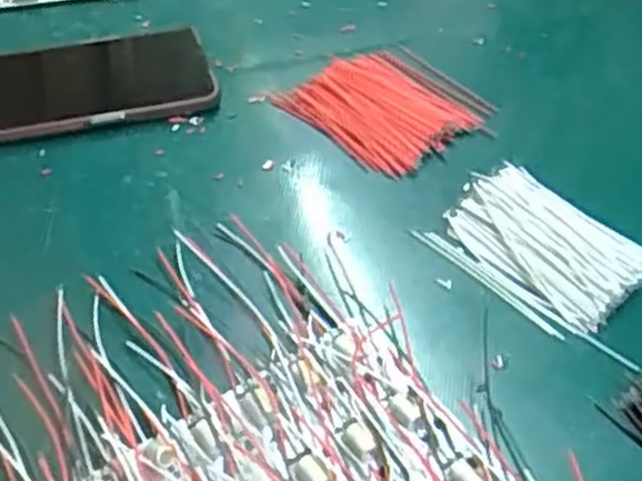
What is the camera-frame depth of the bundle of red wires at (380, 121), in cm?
45.9
